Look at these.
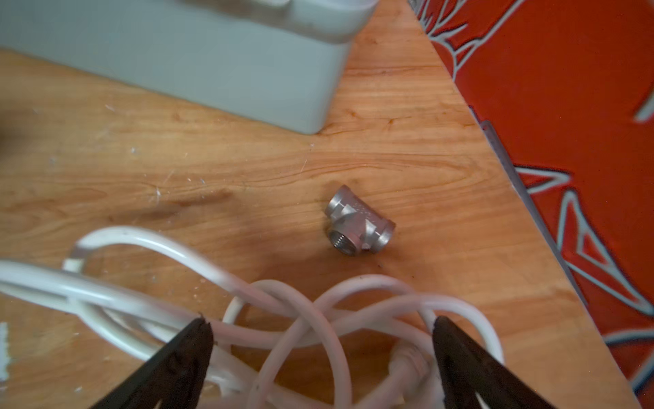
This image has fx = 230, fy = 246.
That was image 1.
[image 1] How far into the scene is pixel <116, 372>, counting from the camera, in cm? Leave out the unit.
12.2

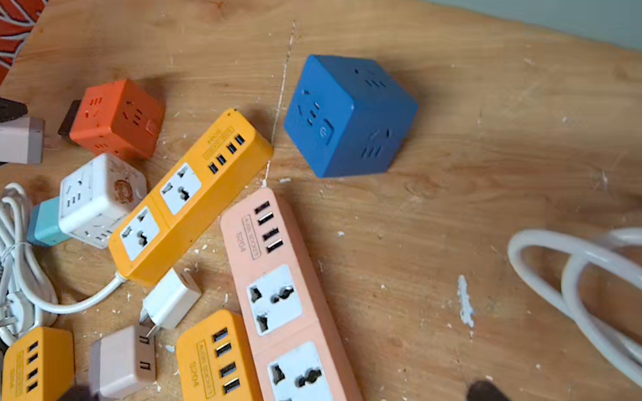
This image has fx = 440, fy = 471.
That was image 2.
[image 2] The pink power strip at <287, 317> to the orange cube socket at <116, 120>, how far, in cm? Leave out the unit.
25.3

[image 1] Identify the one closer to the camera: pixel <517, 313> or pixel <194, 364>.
pixel <194, 364>

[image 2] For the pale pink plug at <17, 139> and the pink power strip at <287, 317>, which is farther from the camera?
pale pink plug

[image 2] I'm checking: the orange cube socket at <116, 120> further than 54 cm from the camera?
no

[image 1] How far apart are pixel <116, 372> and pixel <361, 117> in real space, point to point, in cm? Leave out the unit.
24.6

